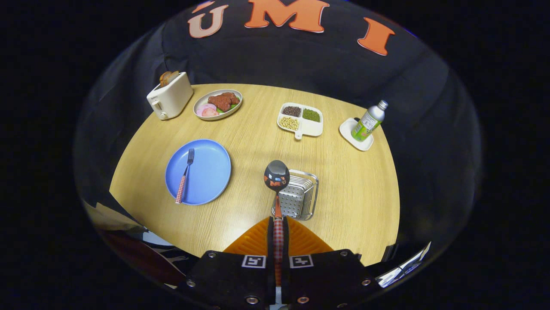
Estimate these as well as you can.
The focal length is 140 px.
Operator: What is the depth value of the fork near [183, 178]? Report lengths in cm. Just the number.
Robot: 29.5
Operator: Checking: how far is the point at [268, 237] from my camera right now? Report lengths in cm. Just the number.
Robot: 9.6
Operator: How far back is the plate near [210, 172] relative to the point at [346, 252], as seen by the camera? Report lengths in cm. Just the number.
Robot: 27.4
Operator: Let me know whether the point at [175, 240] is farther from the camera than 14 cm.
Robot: Yep.
